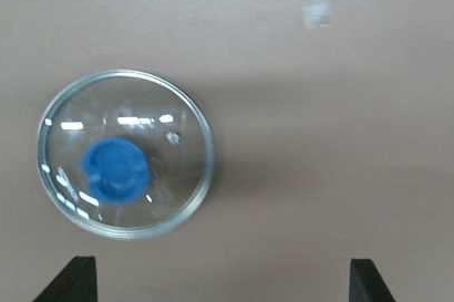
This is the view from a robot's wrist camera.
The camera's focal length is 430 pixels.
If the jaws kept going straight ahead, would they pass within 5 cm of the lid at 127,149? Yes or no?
No
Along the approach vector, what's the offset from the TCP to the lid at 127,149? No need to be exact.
22 cm
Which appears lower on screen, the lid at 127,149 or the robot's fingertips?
The robot's fingertips
